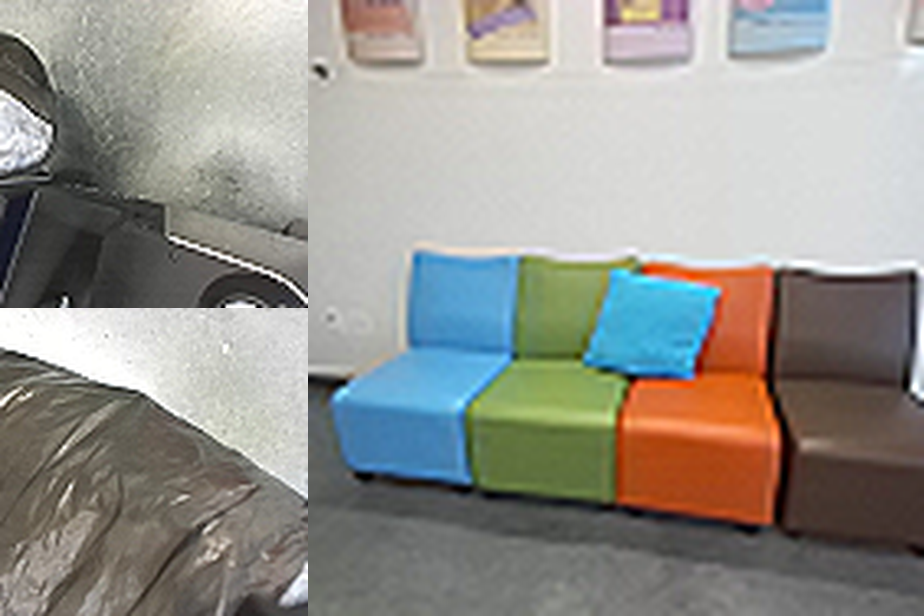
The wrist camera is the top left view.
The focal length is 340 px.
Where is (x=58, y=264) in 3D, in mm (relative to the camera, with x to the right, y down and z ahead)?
(-134, 156, 464)

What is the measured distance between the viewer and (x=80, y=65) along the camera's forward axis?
2.594ft

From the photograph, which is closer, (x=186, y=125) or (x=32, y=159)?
(x=32, y=159)

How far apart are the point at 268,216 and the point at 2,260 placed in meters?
0.422

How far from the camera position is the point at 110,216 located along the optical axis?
17.85 inches

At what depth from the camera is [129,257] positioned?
0.367m

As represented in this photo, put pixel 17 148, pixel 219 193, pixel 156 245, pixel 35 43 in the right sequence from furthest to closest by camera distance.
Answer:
1. pixel 35 43
2. pixel 219 193
3. pixel 17 148
4. pixel 156 245

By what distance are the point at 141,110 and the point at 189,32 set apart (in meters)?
0.177

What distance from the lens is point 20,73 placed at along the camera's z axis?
55.8 centimetres

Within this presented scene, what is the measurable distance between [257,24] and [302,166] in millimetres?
253

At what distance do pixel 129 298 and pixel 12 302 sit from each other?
0.764 feet

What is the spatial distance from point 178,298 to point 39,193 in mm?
298

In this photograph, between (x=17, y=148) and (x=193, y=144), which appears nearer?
(x=17, y=148)

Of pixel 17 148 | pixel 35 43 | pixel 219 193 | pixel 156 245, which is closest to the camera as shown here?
pixel 156 245

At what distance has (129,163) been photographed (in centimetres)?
69.9

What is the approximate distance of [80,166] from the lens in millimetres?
768

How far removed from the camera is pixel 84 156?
765mm

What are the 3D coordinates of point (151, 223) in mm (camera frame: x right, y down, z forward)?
(-3, 80, 390)

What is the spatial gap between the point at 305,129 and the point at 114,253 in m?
0.357

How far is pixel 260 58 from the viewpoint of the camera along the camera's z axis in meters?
0.587

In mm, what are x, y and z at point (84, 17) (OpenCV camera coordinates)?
(-165, -325, 794)

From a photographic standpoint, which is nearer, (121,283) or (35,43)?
(121,283)

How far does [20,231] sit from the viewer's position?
513 mm
